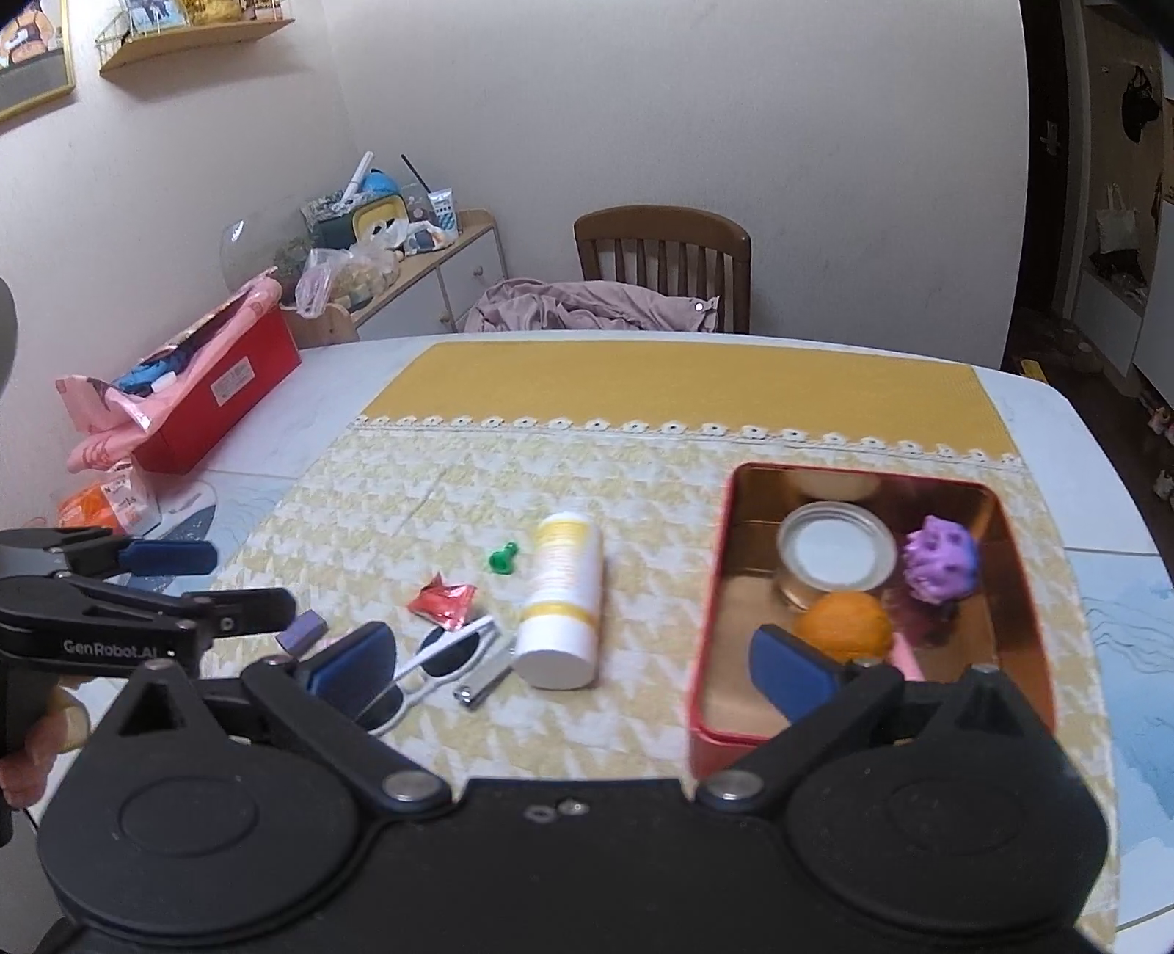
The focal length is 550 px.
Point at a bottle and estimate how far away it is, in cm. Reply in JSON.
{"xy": [556, 650], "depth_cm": 27.7}
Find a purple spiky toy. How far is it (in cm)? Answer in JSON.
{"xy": [939, 551], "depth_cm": 26.5}
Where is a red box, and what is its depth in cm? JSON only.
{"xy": [258, 362], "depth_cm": 69.8}
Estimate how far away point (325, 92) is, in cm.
97.3
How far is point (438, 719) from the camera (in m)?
0.301
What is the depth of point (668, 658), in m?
0.310
